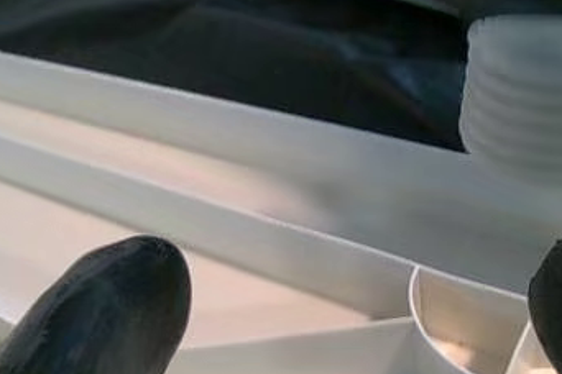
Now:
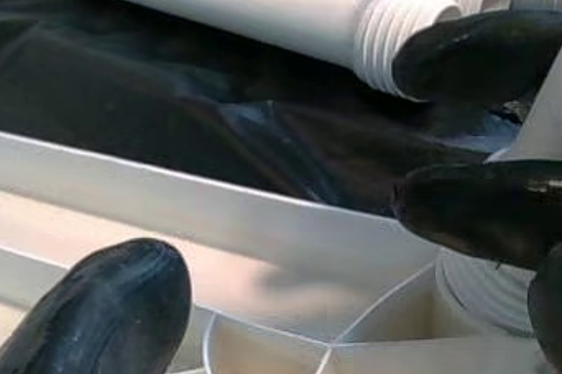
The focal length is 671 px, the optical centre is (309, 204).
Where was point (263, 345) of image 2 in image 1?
[461, 298]
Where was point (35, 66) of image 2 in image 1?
[201, 31]
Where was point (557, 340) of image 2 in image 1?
on the gripper
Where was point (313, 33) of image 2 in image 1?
out of view
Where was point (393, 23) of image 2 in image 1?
out of view
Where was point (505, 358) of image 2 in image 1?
out of view
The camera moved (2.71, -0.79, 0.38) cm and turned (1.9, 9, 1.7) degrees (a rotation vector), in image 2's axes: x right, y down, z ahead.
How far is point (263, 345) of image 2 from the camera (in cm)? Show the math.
Match in image 1: (461, 298)
Lens distortion: small
With the camera's turn undone = (461, 298) rotated by (-1.9, -9, -1.7) degrees = (357, 315)
Parallax in x = 357 − 263 = 94 px
Pixels from centre = 357 − 309 = 48 px
Depth = (focal length × move right − pixels from centre × move ahead) ÷ parallax = (671 × 2.71 − 48 × 0.38) ÷ 94 = (1818.41 − 18.24) ÷ 94 = 1800.17 ÷ 94 = 19.2 cm
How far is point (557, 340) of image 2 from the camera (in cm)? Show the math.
Match in image 1: it moves with the camera, so can't triangulate
Depth ≈ 9.7 cm
